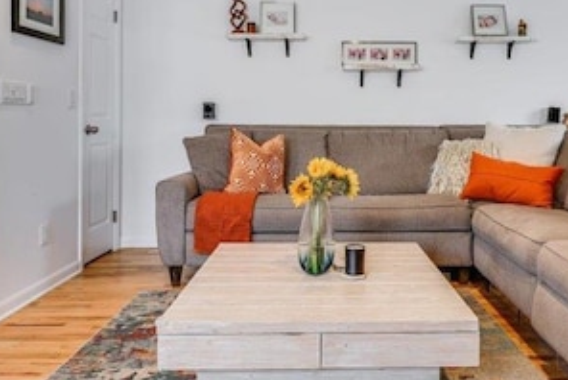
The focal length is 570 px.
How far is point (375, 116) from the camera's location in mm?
4369

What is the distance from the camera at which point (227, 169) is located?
375 cm

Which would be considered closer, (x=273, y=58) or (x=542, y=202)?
(x=542, y=202)

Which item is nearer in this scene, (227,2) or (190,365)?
(190,365)

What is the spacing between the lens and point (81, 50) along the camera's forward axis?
3.86 meters

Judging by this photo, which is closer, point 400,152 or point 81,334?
point 81,334

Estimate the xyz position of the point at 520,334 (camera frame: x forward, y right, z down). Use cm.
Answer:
(252, 107, 64)

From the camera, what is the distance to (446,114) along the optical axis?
4307 mm

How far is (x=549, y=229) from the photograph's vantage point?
243 cm

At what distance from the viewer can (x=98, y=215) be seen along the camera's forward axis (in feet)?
13.9

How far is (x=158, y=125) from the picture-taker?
4.51 m

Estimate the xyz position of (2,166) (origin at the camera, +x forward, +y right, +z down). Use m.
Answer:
(2.98, -1.36, -0.14)

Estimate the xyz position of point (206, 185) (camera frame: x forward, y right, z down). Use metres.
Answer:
(3.76, -0.48, -0.05)

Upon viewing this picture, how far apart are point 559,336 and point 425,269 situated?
0.53 metres

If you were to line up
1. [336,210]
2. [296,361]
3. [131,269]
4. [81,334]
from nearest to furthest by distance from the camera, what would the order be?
[296,361], [81,334], [336,210], [131,269]

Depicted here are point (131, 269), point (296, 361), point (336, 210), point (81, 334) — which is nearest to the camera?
point (296, 361)

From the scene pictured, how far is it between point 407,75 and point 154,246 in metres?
2.35

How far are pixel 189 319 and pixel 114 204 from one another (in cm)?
292

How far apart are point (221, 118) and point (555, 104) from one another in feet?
8.63

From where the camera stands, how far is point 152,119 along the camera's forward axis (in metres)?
4.51

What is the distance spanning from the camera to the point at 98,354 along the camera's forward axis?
2494mm

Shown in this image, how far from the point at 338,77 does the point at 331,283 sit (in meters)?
2.61

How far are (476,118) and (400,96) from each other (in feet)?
2.06
